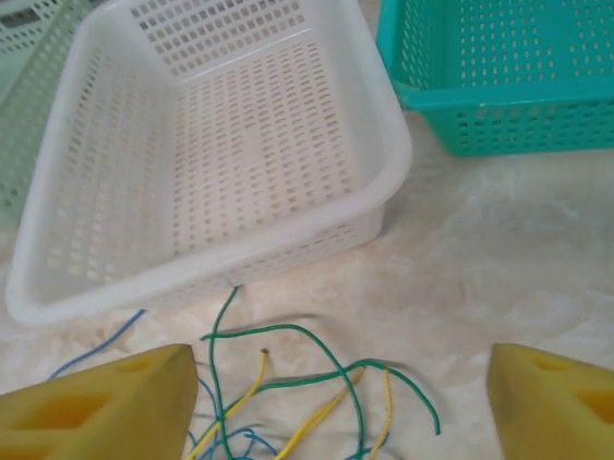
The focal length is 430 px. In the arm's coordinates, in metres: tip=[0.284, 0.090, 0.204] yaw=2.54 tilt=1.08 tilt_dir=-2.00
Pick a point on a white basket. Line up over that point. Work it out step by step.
White basket: at (227, 141)
Going straight down, the gripper lands at: (444, 443)
Offset right in the image ≈ -0.172 m
Offset up in the image ≈ 0.264 m
Image right, in the arm's axes = (cos(yaw), sin(yaw)) = (cos(2.54), sin(2.54)) = (-0.824, 0.566)
Image up, in the arm's axes = (-sin(yaw), cos(yaw)) = (-0.566, -0.824)
Move = offset right × image right + offset up × image up = -0.172 × (-0.824, 0.566) + 0.264 × (-0.566, -0.824) = (-0.008, -0.315) m
Goal = tip + move = (0.284, 0.090) + (-0.008, -0.315) = (0.276, -0.225) m
Length of the move = √((-0.008)² + (-0.315)²) = 0.315 m
Lined up already (within 0.02 m)? 0.315 ≥ 0.02, so no
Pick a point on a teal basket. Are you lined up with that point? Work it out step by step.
Teal basket: at (530, 45)
Going straight down, the gripper lands at: (444, 443)
Offset right in the image ≈ 0.119 m
Offset up in the image ≈ 0.302 m
Image right, in the arm's axes = (cos(yaw), sin(yaw)) = (cos(2.54), sin(2.54)) = (-0.824, 0.566)
Image up, in the arm's axes = (-sin(yaw), cos(yaw)) = (-0.566, -0.824)
Move = offset right × image right + offset up × image up = 0.119 × (-0.824, 0.566) + 0.302 × (-0.566, -0.824) = (-0.269, -0.181) m
Goal = tip + move = (0.284, 0.090) + (-0.269, -0.181) = (0.015, -0.091) m
Length of the move = √((-0.269)² + (-0.181)²) = 0.324 m
Lined up (within 0.02 m)? 0.324 ≥ 0.02, so no
